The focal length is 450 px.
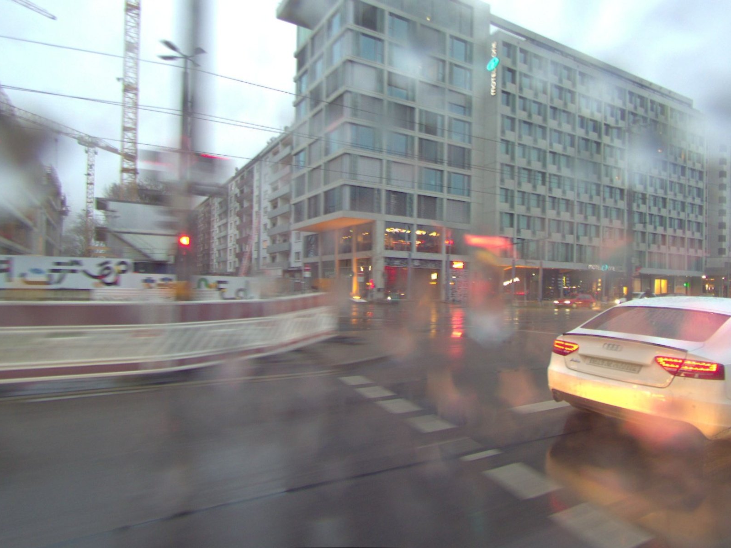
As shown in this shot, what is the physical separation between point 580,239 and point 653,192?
66.3 feet

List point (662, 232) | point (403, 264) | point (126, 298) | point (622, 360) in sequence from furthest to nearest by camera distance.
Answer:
point (662, 232) → point (403, 264) → point (126, 298) → point (622, 360)

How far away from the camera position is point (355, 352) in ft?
27.2

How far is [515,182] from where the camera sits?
55.9 metres

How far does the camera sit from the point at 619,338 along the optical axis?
155 inches

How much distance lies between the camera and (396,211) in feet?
161

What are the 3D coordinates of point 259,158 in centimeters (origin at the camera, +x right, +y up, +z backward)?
(-171, 177, -715)

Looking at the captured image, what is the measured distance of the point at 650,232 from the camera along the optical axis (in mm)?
72336

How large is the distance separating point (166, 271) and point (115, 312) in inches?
33.0

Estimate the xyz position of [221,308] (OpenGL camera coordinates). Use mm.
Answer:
(-2218, -499, -6824)

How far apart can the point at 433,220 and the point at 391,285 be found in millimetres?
13089

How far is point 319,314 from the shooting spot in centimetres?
907

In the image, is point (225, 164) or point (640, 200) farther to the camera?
point (640, 200)

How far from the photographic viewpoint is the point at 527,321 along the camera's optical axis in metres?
4.51

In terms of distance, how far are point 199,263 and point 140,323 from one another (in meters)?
1.13

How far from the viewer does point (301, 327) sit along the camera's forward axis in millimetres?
8579

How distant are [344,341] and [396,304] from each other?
33580 mm

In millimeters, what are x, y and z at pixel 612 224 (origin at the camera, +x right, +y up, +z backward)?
(35565, 6828, -66279)

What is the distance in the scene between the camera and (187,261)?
254 inches

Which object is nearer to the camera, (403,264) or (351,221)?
(403,264)

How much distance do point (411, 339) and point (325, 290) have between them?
2.25 m

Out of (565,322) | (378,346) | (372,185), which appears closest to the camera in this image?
(565,322)

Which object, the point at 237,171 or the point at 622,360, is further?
the point at 237,171
